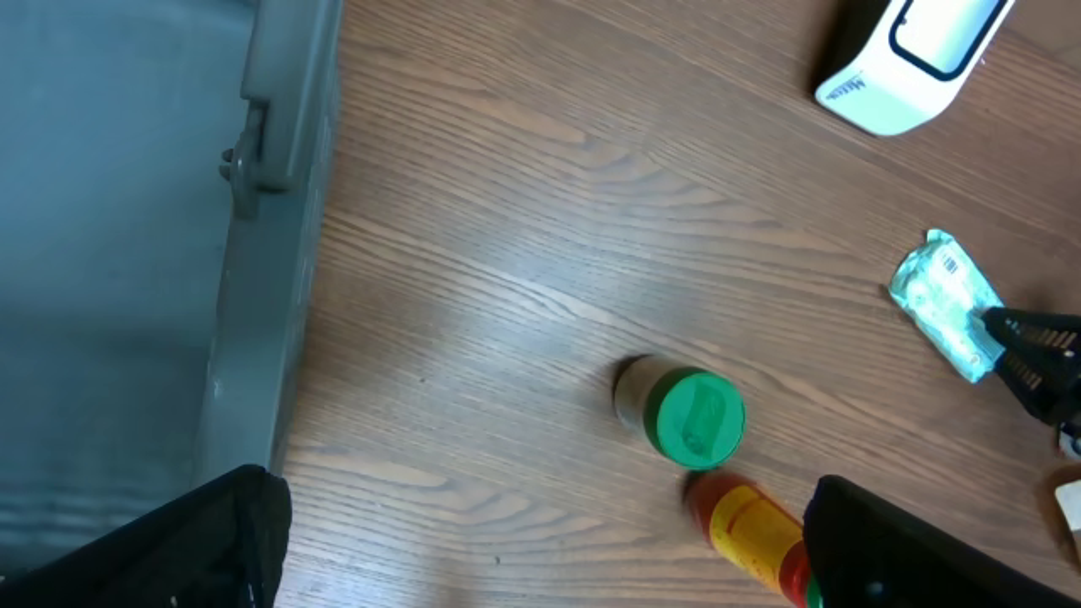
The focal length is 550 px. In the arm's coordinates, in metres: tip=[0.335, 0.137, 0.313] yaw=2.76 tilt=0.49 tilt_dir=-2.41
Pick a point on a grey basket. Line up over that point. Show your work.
Grey basket: at (119, 254)
Spot straight below the gripper: (441, 339)
Gap right in the picture ≈ -0.211 m
Gap up in the picture ≈ 0.059 m
Picture right, in the arm's axes = (cos(yaw), sin(yaw)) = (cos(2.76), sin(2.76)) = (-0.928, 0.372)
Picture up, in the arm's axes = (-sin(yaw), cos(yaw)) = (-0.372, -0.928)
Move = gap right * picture right + gap up * picture up = -0.211 * (-0.928, 0.372) + 0.059 * (-0.372, -0.928) = (0.174, -0.133) m
Goal = tip + move = (0.335, 0.137) + (0.174, -0.133) = (0.509, 0.004) m
Length of the move = sqrt(0.174^2 + (-0.133)^2) = 0.219 m
Lined up before the move (within 0.02 m)? 0.219 >= 0.02, so no
